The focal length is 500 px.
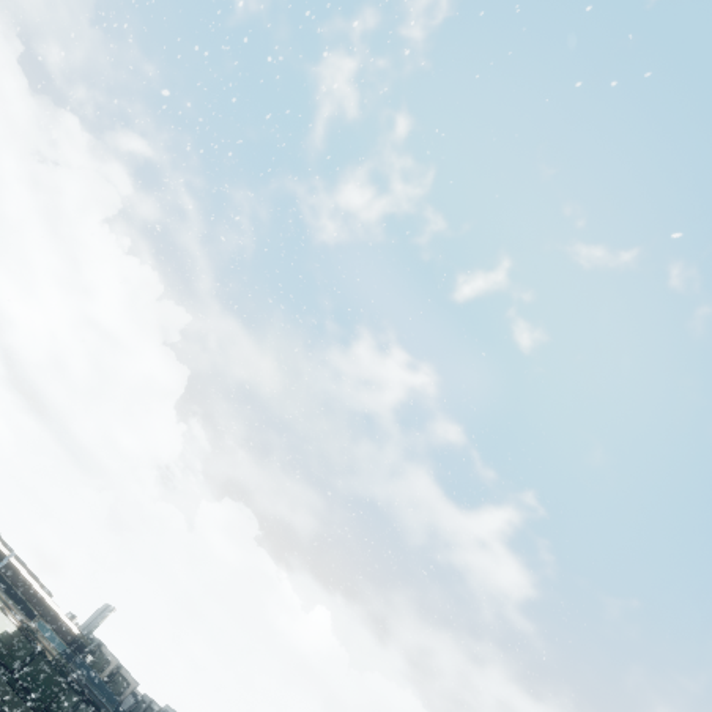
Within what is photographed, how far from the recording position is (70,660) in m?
26.9

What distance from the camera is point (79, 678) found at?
85.3 feet

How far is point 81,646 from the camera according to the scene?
2878cm

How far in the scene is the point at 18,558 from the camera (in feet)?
103

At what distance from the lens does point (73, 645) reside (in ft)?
93.0

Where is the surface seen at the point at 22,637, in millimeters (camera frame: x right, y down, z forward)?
(-17380, 14701, 25381)

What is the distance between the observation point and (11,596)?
30.9 m

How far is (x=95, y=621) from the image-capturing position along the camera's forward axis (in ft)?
108

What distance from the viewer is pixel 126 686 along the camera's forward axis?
29.0 metres

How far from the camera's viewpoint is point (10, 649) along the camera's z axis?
24939mm
